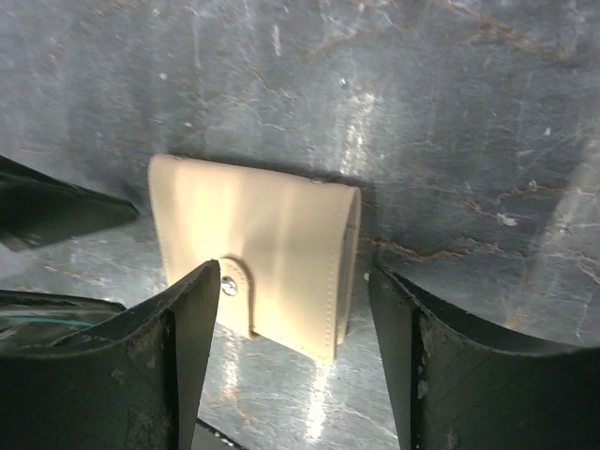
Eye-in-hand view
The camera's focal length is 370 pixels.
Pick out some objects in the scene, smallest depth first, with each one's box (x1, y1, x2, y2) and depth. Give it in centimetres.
beige leather wallet: [149, 155, 361, 363], 14.8 cm
black plastic object: [0, 157, 138, 251], 18.9 cm

